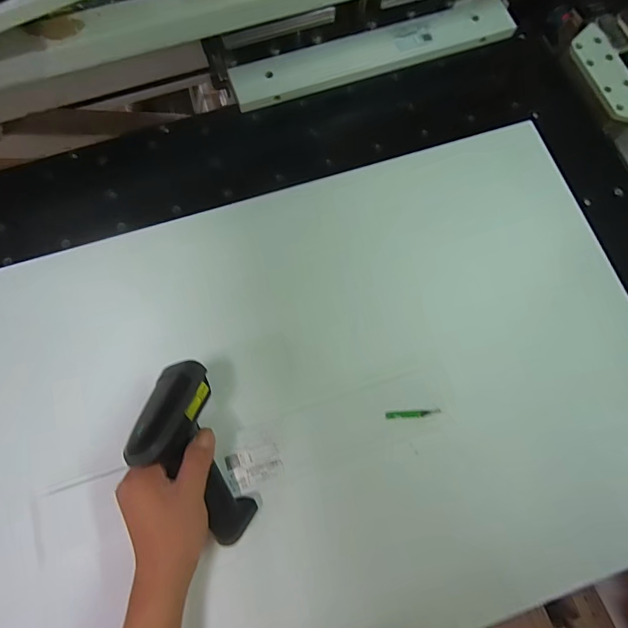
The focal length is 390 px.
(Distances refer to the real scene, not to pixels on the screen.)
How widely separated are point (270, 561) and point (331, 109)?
55.7cm

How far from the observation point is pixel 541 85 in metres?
0.56

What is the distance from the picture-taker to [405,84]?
55.1 centimetres

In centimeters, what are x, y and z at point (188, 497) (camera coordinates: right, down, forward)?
(-10.7, 15.3, 33.3)

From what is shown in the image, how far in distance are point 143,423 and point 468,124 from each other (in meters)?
0.55

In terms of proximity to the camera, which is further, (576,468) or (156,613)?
(576,468)

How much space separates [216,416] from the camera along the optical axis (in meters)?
0.42

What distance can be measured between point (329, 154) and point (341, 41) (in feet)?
0.57

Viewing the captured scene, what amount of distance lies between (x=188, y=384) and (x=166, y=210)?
256mm

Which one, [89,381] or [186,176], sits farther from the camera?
[89,381]

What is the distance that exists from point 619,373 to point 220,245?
20.55 inches

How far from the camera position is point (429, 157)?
0.52 meters

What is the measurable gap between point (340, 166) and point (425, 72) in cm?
20.2

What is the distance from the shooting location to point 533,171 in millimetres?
513

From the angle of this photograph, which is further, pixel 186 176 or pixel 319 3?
pixel 186 176

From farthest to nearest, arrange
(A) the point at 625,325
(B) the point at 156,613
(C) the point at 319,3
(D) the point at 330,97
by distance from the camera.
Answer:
(D) the point at 330,97 → (A) the point at 625,325 → (C) the point at 319,3 → (B) the point at 156,613

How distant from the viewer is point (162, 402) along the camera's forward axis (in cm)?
34.5

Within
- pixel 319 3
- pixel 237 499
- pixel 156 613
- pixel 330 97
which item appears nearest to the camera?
pixel 156 613

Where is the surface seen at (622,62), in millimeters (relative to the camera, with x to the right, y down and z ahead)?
(441, -364, 563)

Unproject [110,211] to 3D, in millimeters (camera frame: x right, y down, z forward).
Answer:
(-263, -134, 490)

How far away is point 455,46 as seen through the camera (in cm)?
56.2

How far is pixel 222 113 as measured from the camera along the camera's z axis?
527mm

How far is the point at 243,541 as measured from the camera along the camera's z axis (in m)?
0.40
